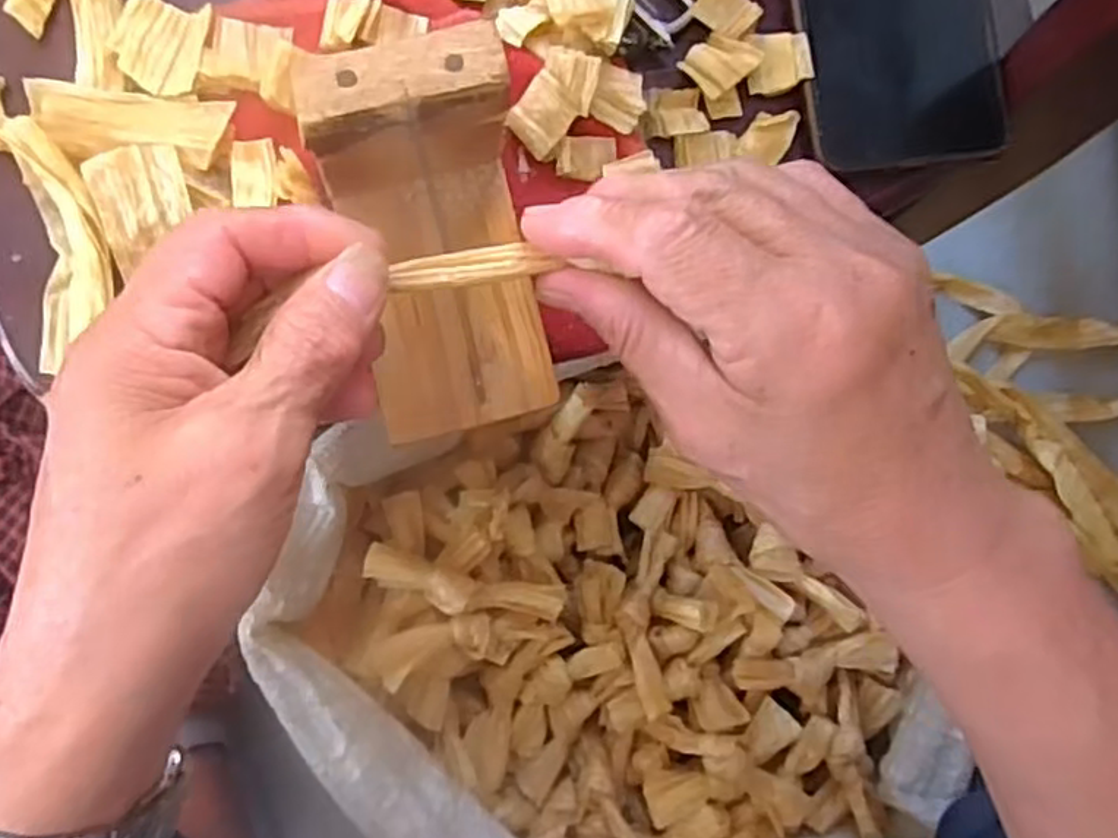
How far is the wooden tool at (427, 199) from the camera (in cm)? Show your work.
Edges: (395, 38), (478, 428)
True size parallel to the image plane ≈ 12.4 cm
Size in the image = √((478 − 395)² + (428 − 38)²) = 399 px
Focal length ≈ 890 px
Distance from the camera = focal length × true size / size in the image = 890 × 12.4 / 399 = 27.7 cm
